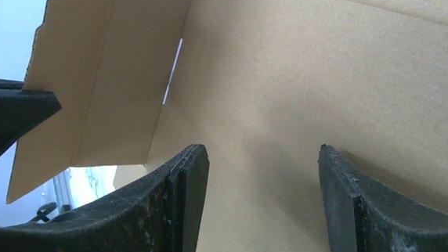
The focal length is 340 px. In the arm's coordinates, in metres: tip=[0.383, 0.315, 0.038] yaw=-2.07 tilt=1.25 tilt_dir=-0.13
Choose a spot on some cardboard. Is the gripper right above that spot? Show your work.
Cardboard: at (391, 41)
Spot straight below the gripper: (305, 155)
Gap right in the image: about 0.050 m
Gap up in the image: about 0.043 m
Image right, in the arm's axes = (cos(yaw), sin(yaw)) = (cos(-2.07), sin(-2.07)) = (-0.479, -0.878)
Image up, in the arm's axes = (-sin(yaw), cos(yaw)) = (0.878, -0.479)
Move = gap right * image right + gap up * image up = 0.050 * (-0.479, -0.878) + 0.043 * (0.878, -0.479) = (0.014, -0.064) m
New position = tip + move = (0.383, 0.315) + (0.014, -0.064) = (0.397, 0.251) m
Distance to move = sqrt(0.014^2 + (-0.064)^2) = 0.066 m
Lined up (within 0.02 m)? 0.066 >= 0.02, so no
